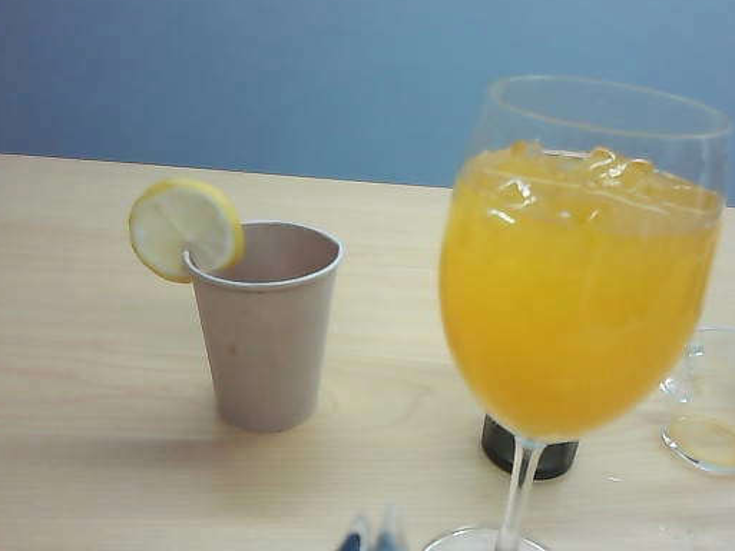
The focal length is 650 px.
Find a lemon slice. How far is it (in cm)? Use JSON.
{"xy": [181, 213], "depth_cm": 31.2}
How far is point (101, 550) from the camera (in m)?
0.271
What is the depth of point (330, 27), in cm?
108.3
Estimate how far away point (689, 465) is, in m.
0.353
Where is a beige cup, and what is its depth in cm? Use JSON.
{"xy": [264, 306], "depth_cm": 29.6}
